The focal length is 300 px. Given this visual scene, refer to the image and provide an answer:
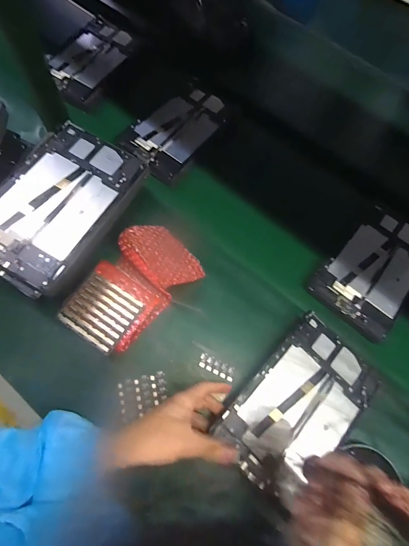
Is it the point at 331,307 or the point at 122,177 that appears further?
the point at 331,307

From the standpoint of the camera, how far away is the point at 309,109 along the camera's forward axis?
93.3 cm

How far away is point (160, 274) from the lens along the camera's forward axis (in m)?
0.450

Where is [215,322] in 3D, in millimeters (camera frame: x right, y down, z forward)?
(26, 113, 678)

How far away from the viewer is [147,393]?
458 mm

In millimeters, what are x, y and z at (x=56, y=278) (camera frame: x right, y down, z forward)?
(-200, 8, 401)

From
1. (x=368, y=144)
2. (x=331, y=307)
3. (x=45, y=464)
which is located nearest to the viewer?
(x=45, y=464)

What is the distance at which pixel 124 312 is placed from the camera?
47.5 cm

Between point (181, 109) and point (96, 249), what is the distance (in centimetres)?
38.0

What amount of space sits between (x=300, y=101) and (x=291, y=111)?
0.124 feet

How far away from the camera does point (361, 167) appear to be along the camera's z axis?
38.46 inches

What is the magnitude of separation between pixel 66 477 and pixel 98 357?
0.175 meters

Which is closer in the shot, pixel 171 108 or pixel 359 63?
pixel 171 108

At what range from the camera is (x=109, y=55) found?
27.24 inches

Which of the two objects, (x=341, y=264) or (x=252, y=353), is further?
(x=252, y=353)

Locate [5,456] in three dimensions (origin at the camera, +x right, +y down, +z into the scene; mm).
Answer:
(-231, 213, 343)

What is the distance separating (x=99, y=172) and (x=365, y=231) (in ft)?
1.569

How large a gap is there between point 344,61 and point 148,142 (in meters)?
0.627

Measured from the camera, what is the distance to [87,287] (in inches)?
19.34

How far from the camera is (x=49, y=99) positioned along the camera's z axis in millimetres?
538

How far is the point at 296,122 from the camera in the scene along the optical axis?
96.6cm

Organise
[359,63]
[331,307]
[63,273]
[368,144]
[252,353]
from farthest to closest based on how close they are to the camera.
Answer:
[368,144] → [359,63] → [252,353] → [331,307] → [63,273]

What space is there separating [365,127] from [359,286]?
640 millimetres
